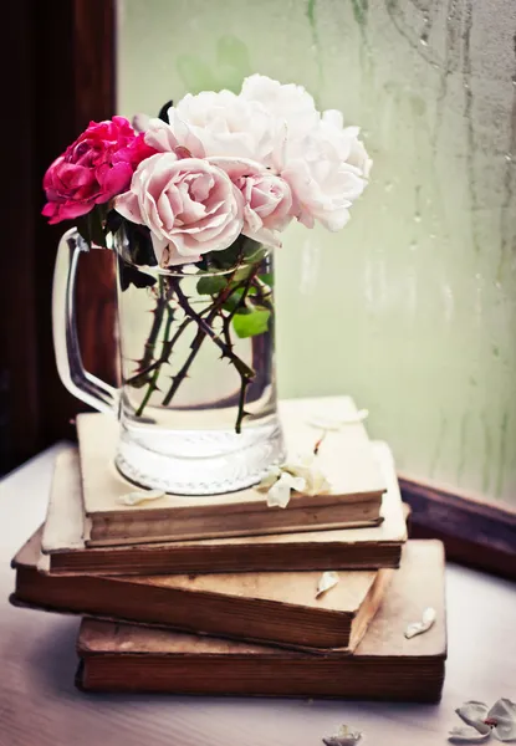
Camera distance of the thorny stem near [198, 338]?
79.9 cm.
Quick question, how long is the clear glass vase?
14.5 cm.
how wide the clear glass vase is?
10.0 cm.
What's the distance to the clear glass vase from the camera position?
80.7 cm.
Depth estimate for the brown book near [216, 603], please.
78.0 cm.
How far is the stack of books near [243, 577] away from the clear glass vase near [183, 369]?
11.0 cm.
